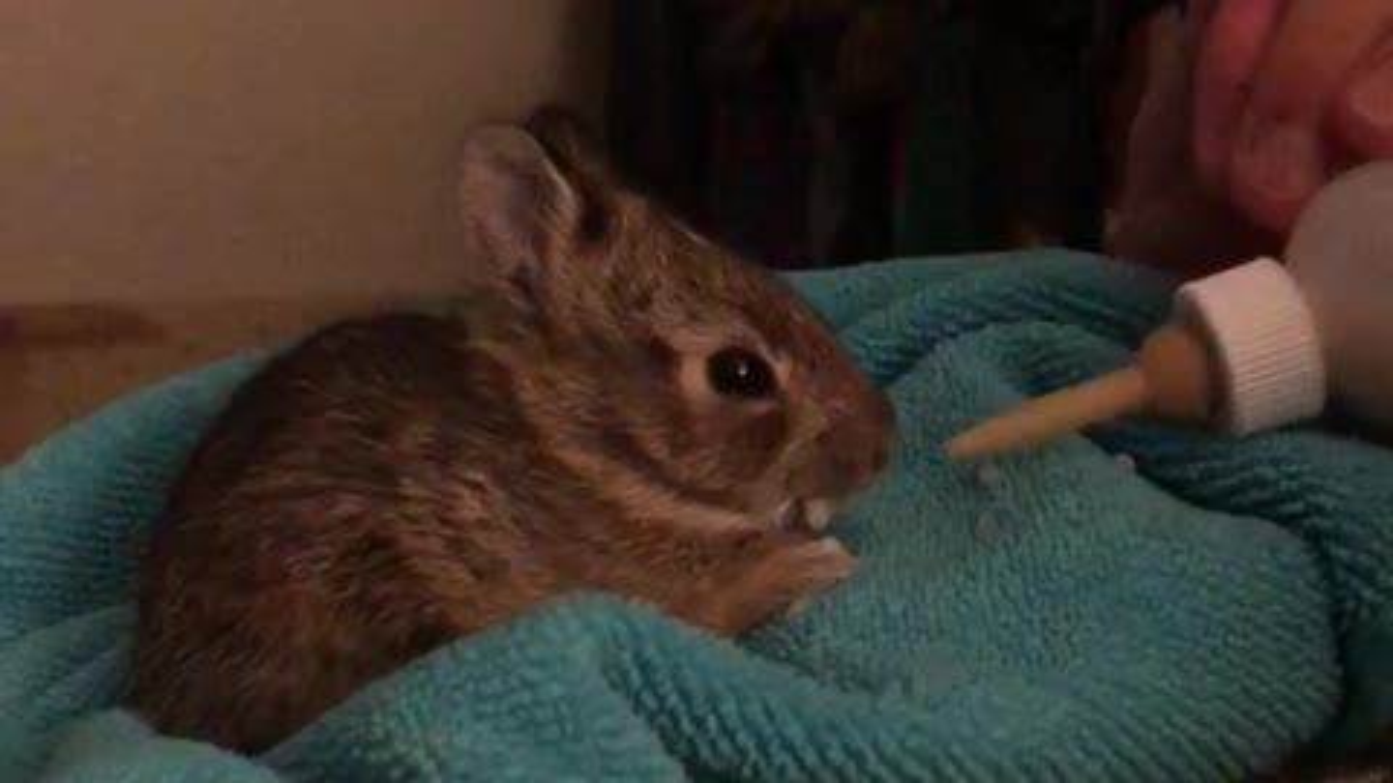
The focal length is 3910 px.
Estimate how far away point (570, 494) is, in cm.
60.2
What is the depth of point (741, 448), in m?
0.609
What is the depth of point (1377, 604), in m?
0.573
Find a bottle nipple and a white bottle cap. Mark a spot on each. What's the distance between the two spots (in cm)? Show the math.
Bottle nipple: at (1107, 398), depth ≈ 59.8 cm
White bottle cap: at (1258, 346), depth ≈ 58.7 cm
Gap across the image ≈ 2.3 cm
Depth gap = 59.8 - 58.7 = 1.1 cm
Distance = √(gap across the image² + depth gap²) = √(2.3² + 1.1²) = 2.5 cm
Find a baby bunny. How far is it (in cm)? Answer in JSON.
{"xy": [503, 456], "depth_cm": 60.0}
